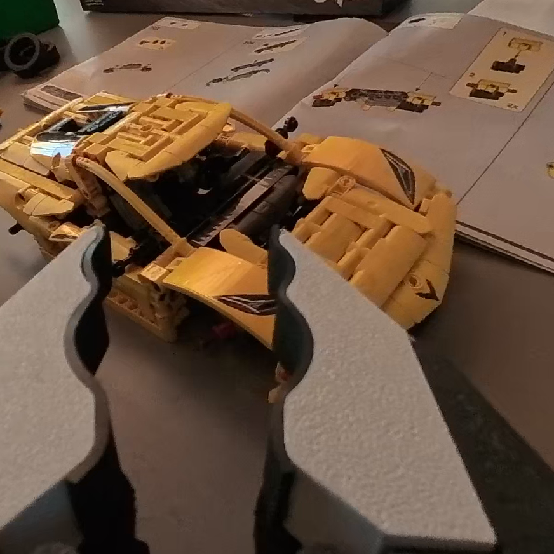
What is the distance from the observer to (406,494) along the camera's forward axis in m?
0.070

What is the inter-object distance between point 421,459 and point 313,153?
195 millimetres

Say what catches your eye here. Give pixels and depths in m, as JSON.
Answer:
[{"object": "yellow car", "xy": [246, 178], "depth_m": 0.246}]

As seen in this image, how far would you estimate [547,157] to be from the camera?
11.74 inches

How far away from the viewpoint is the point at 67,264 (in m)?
0.109

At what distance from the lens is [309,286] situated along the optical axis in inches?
4.38

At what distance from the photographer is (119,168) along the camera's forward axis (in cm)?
22.0

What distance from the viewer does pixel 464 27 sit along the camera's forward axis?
0.375 metres

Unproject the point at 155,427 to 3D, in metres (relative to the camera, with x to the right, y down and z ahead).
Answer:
(-0.051, 0.062, 0.202)

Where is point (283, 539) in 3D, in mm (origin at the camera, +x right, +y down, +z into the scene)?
(0, 87, 169)

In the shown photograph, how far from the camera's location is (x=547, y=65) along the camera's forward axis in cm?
35.1

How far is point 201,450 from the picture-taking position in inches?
7.63
